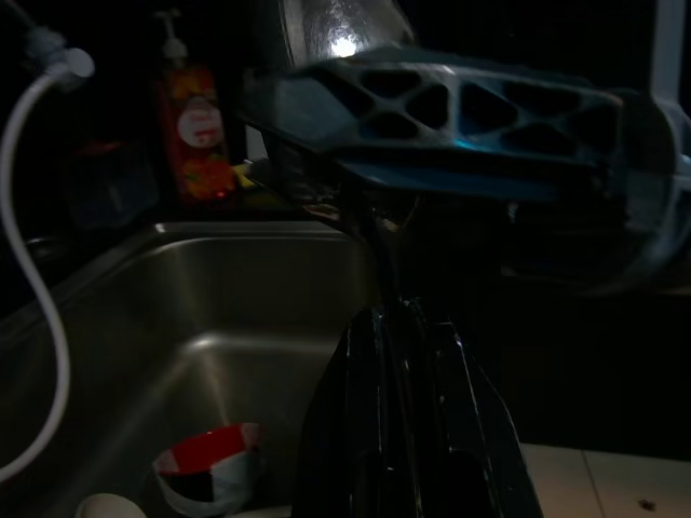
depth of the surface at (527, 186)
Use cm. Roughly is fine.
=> 9 centimeters
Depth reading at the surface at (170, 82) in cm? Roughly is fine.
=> 60 centimeters
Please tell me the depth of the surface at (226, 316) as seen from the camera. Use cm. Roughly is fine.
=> 66 centimeters
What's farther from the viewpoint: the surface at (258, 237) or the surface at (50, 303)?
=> the surface at (258, 237)
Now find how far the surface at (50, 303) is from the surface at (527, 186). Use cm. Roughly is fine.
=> 50 centimeters
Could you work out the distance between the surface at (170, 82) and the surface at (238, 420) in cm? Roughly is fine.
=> 47 centimeters
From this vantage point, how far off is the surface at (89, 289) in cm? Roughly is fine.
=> 51 centimeters
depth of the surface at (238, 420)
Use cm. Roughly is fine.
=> 58 centimeters
